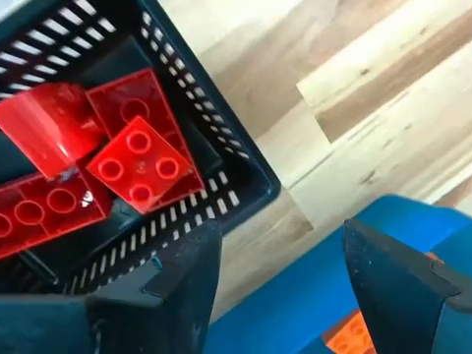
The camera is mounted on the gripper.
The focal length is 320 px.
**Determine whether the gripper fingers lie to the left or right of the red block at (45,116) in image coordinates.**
right

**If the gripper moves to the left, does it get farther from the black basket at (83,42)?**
No.

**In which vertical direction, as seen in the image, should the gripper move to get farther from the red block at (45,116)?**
down

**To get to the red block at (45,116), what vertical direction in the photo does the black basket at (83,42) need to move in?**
down

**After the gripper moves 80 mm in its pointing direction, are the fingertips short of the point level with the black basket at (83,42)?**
No.

